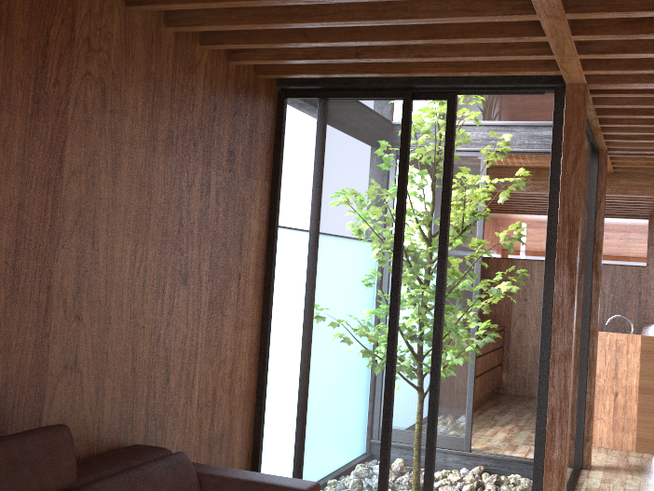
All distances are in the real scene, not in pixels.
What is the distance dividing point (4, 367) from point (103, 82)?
1107mm

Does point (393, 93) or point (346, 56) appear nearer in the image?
point (346, 56)

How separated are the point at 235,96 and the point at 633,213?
6007 mm

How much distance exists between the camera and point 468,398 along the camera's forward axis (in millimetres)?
6168

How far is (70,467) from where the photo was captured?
2741 millimetres

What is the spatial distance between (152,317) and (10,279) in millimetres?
851

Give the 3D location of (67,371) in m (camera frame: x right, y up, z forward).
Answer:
(-0.94, -0.46, 3.08)

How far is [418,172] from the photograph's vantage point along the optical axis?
170 inches

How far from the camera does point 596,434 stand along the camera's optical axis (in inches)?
260

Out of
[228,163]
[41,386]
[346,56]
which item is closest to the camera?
[41,386]

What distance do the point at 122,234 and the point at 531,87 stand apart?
83.5 inches

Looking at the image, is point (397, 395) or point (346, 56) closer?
point (346, 56)

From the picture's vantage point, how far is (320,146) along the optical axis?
4.47 m

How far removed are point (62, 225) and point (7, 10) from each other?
75cm

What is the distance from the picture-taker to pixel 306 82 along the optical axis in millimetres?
4478

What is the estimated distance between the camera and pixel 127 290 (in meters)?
3.39

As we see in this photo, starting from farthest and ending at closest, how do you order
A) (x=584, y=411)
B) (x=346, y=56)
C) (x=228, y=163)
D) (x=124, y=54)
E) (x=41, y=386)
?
(x=584, y=411) → (x=228, y=163) → (x=346, y=56) → (x=124, y=54) → (x=41, y=386)

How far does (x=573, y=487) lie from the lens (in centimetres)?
522

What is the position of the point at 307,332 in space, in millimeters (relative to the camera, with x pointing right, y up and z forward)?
(-100, -463, 4444)

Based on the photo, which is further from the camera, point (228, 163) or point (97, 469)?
point (228, 163)

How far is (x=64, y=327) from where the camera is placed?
3.05 m

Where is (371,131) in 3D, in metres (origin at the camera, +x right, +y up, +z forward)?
(0.24, 0.60, 4.37)

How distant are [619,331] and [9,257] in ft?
24.7
